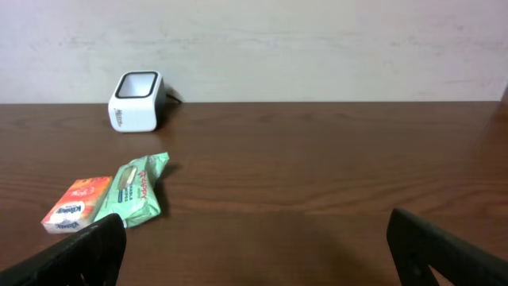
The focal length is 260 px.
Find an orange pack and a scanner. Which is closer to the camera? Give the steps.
Orange pack: pixel (75, 204), depth ≈ 29.2 cm
Scanner: pixel (136, 101), depth ≈ 46.6 cm
Compare the depths: 29.2 < 46.6
Closer: orange pack
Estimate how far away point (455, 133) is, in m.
0.452
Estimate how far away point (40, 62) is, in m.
0.575
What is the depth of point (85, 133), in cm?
49.9
